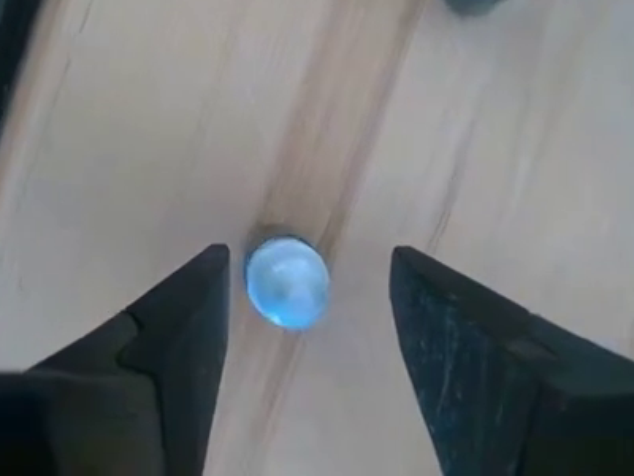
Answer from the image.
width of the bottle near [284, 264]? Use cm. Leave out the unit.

1.8

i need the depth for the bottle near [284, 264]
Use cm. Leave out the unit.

10.8

